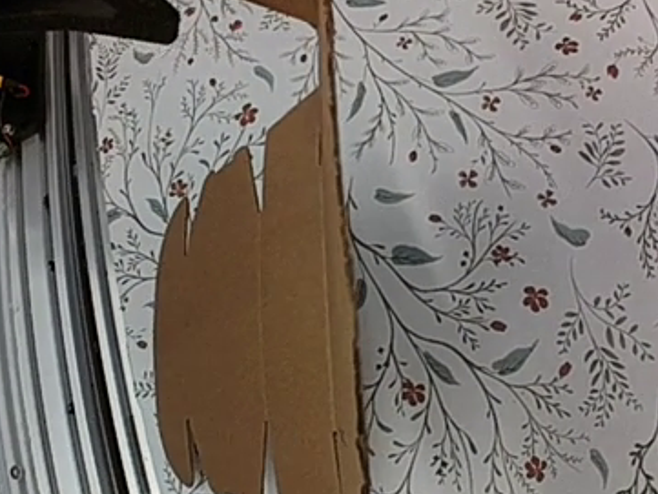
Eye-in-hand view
Range to the surface at 390,20? ~18.7 inches
Range to the surface at 369,283? ~15.9 inches
Range to the surface at 137,66? ~20.8 inches
Range to the surface at 454,188? ~16.2 inches
